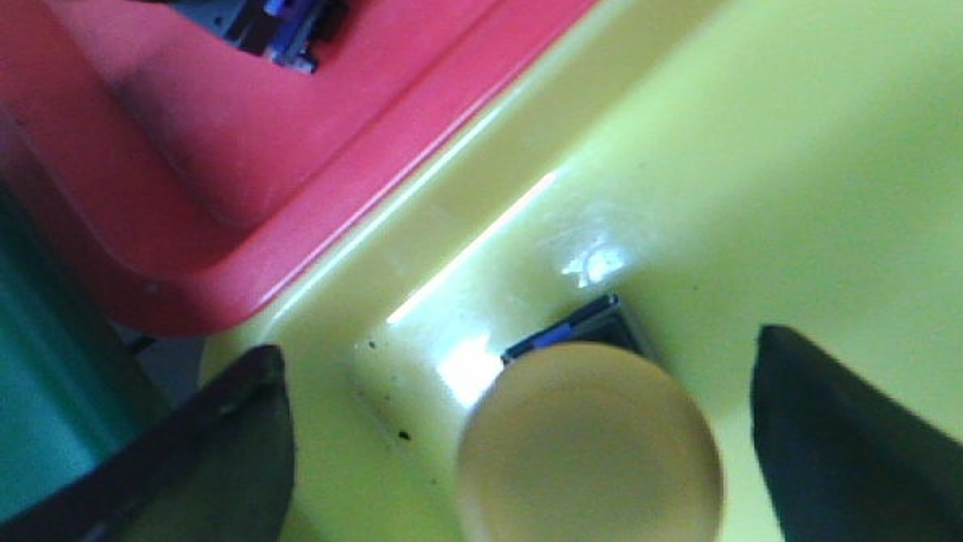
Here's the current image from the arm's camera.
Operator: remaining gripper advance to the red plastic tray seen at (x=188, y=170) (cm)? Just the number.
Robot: 10
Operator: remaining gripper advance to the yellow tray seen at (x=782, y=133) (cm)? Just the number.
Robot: 8
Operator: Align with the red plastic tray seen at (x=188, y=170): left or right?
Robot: left
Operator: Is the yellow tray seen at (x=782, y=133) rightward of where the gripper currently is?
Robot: yes
